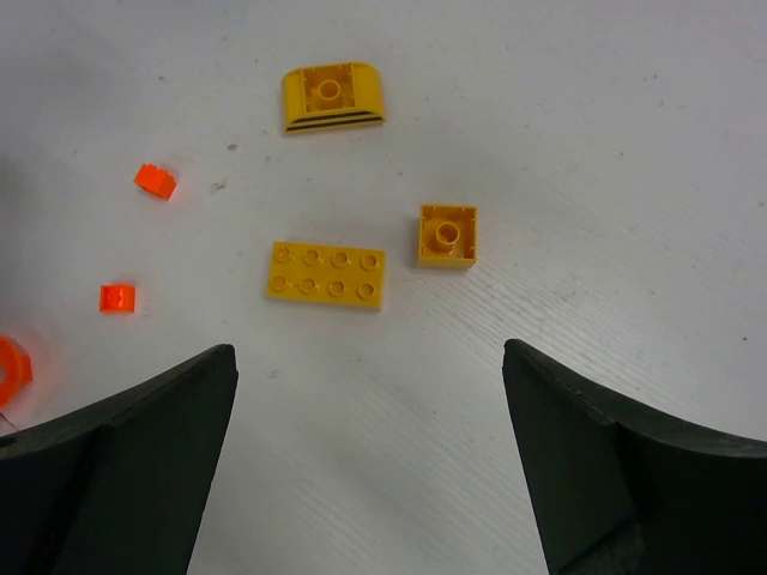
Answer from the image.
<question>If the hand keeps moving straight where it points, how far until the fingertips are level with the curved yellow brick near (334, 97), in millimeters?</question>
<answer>185</answer>
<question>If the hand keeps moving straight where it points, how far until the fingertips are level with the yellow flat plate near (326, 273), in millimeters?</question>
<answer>95</answer>
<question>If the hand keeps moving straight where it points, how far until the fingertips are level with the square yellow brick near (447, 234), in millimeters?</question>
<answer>118</answer>
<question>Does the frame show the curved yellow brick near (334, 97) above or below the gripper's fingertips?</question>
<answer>above</answer>
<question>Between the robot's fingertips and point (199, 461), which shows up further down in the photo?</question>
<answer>point (199, 461)</answer>
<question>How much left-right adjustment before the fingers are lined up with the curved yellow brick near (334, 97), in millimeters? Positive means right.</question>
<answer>-24</answer>
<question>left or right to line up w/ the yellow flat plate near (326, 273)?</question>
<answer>left</answer>
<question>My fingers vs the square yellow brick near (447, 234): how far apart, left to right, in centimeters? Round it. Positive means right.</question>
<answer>4</answer>
